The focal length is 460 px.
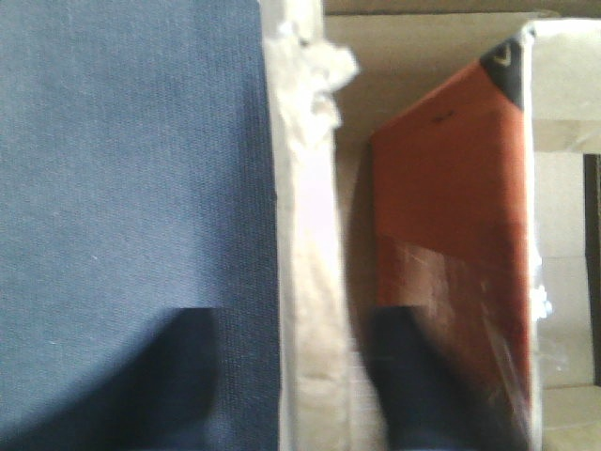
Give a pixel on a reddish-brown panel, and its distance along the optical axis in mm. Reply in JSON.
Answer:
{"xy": [451, 189], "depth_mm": 129}

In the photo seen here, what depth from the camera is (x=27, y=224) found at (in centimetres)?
24.2

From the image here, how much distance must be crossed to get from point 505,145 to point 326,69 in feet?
0.167

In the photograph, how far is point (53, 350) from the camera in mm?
241

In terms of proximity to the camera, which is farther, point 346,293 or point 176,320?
point 346,293

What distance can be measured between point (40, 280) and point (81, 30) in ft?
0.433

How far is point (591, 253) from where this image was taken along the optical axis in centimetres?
25.5

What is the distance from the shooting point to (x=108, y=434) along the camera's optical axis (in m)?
0.070

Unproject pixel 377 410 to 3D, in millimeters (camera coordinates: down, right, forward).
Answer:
(95, 41, 216)

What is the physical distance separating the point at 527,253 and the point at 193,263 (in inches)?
7.17

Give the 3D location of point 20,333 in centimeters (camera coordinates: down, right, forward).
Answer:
(6.6, -13.8, 24.0)

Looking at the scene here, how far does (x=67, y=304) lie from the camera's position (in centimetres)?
24.4

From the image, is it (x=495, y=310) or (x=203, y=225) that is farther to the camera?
(x=203, y=225)

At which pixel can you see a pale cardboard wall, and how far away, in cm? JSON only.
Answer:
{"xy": [304, 234], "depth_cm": 7.2}

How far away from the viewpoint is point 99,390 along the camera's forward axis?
0.079 metres

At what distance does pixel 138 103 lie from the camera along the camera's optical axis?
0.246m

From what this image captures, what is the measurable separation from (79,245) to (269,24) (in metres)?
0.206

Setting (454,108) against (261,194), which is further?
(261,194)

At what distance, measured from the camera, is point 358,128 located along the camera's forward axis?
0.251 metres
